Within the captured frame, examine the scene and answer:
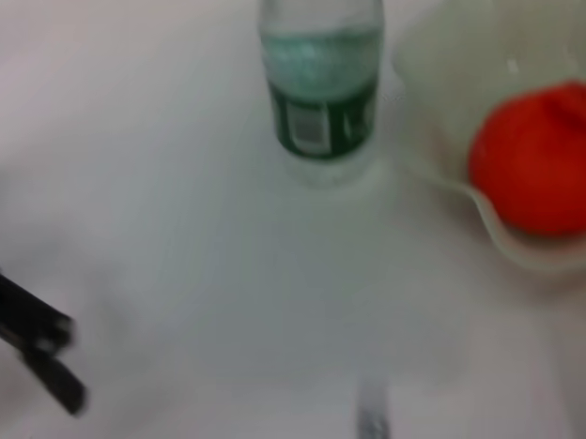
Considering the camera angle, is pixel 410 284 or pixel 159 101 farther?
pixel 159 101

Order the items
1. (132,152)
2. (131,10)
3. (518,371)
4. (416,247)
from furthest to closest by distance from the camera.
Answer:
(131,10), (132,152), (416,247), (518,371)

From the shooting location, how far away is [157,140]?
0.37 m

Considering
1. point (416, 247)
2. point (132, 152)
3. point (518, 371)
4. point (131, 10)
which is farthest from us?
point (131, 10)

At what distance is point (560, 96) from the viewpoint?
0.28 metres

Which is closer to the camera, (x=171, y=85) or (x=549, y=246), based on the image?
(x=549, y=246)

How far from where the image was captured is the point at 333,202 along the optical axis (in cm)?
33.6

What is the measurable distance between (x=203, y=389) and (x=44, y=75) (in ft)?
0.85

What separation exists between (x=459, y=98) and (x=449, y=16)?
0.159 ft

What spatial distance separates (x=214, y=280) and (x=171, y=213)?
0.176ft

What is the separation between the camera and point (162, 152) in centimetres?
36.4

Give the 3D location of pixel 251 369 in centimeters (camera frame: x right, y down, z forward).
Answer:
(-2.1, 7.6, 28.8)

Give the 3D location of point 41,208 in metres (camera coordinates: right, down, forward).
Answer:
(-0.152, -0.007, 0.348)

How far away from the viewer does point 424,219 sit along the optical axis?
1.072ft

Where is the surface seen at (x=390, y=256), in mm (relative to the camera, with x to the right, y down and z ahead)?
(54, 21, 316)

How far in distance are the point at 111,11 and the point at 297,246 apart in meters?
0.25

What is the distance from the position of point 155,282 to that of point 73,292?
45 mm

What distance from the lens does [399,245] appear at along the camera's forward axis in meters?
0.32

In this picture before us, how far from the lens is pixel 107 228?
13.27 inches

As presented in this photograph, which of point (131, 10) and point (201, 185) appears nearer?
point (201, 185)

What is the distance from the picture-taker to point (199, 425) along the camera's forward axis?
27.6 cm

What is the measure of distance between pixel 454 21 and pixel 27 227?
0.926 ft

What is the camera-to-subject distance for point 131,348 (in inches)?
11.74
